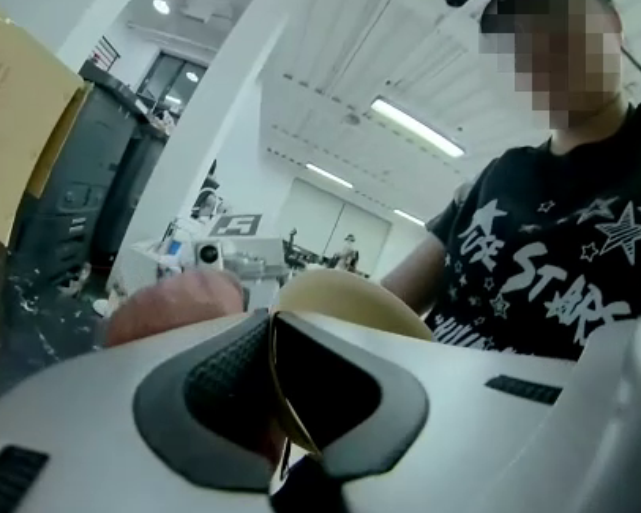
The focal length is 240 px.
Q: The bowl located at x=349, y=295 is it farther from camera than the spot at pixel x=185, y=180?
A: no
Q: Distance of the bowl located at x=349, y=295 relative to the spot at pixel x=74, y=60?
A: ~78.7 centimeters
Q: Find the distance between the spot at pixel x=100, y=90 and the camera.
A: ~48.0 centimeters
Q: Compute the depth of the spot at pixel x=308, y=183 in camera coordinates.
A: ~505.9 centimeters
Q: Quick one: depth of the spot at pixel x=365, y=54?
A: ~185.3 centimeters
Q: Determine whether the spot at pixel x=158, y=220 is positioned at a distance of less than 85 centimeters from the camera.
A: no
